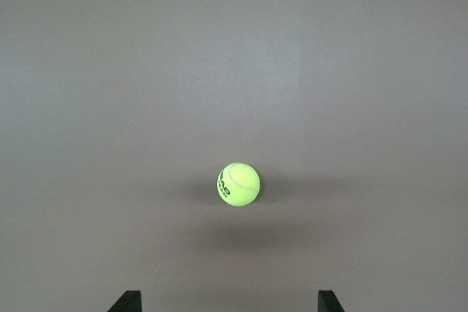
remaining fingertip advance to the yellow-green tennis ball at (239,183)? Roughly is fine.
275 mm
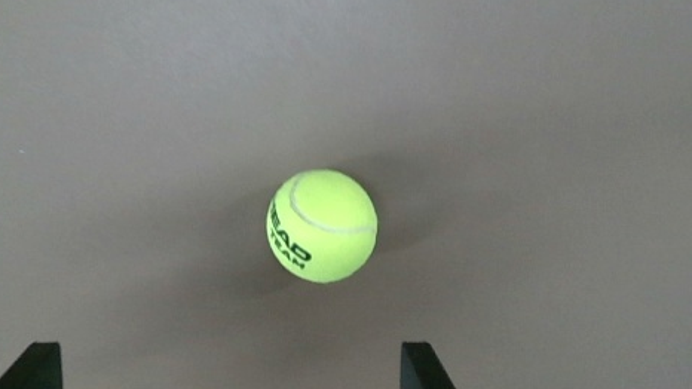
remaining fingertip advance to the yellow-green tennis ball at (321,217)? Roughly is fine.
156 mm
